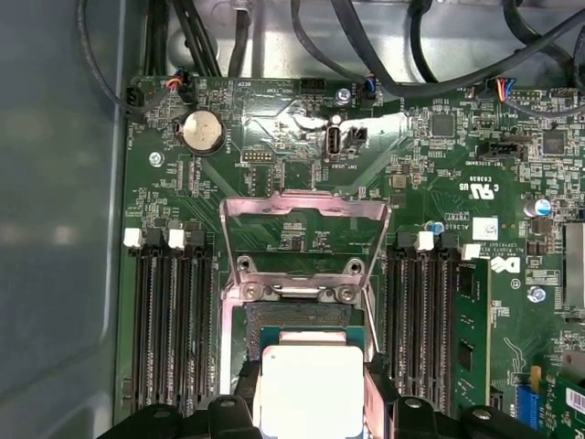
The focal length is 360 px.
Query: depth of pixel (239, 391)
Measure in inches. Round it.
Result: Somewhere near 5 in.
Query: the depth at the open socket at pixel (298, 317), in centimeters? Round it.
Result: I'd say 18 cm.
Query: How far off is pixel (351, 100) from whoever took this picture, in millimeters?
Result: 188 mm, roughly.
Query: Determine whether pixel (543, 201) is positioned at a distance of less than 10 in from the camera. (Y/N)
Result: Y
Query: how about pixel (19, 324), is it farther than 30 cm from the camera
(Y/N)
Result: N
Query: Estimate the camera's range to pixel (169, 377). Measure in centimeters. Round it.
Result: Looks like 18 cm.
